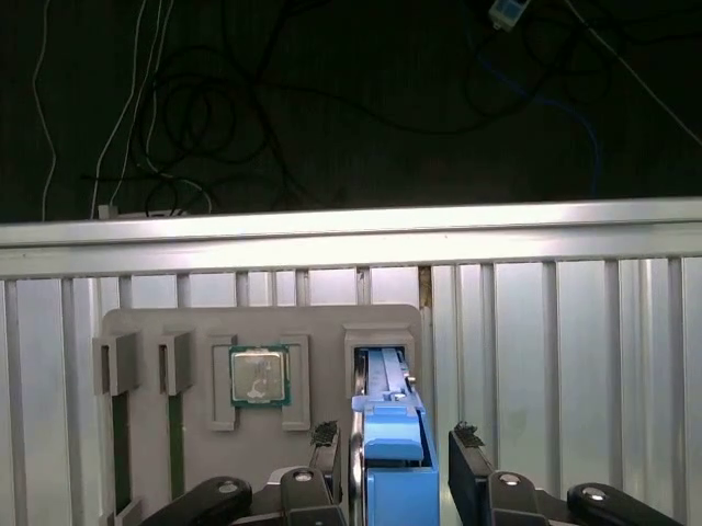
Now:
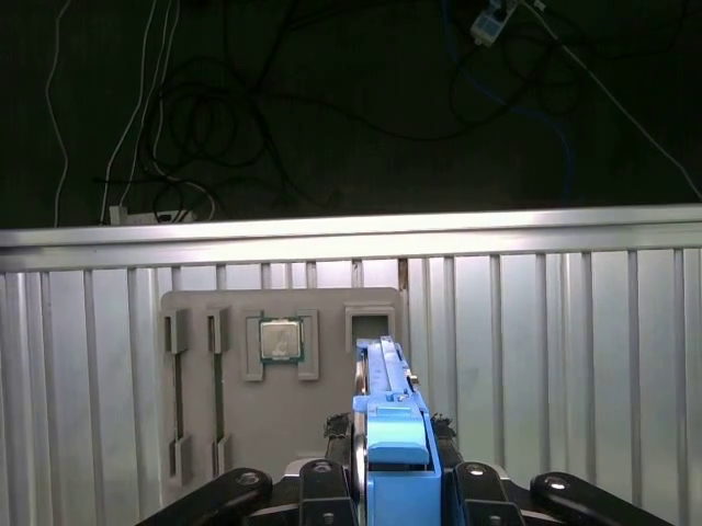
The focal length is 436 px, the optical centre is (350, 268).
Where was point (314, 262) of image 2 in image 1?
[306, 270]
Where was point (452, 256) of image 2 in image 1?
[491, 263]
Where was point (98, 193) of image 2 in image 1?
[89, 191]
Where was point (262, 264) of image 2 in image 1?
[238, 273]
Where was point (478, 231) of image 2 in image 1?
[526, 230]
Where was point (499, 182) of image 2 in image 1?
[520, 179]
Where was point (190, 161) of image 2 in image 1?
[185, 157]
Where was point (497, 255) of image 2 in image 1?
[551, 262]
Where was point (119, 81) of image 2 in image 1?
[110, 72]
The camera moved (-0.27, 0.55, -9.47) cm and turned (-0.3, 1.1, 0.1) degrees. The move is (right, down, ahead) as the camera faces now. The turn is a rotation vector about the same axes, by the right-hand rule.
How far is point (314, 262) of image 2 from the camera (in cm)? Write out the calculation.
Same point in image 1: (306, 270)
Lens distortion: small
Without the rotation = (306, 270) rotated by (0.3, -1.1, -0.1) degrees = (298, 268)
Disparity in x = 298 - 314 = -16 px
Pixels from centre = 298 - 350 = -52 px
Depth = (focal length × move right - pixels from centre × move ahead) / disparity = (436 × (-0.27) - (-52) × (-9.47)) / (-16) = (-117.72 - 492.44) / (-16) = -610.16 / (-16) = 38.1 cm
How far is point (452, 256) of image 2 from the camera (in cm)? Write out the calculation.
Same point in image 1: (491, 263)
Lens distortion: small
Without the rotation = (491, 263) rotated by (0.3, -1.1, -0.1) degrees = (482, 261)
Disparity in x = 482 - 452 = 30 px
Pixels from centre = 482 - 350 = 132 px
Depth = (focal length × move right - pixels from centre × move ahead) / disparity = (436 × (-0.27) - 132 × (-9.47)) / 30 = (-117.72 - (-1250.04)) / 30 = 1132.32 / 30 = 37.7 cm
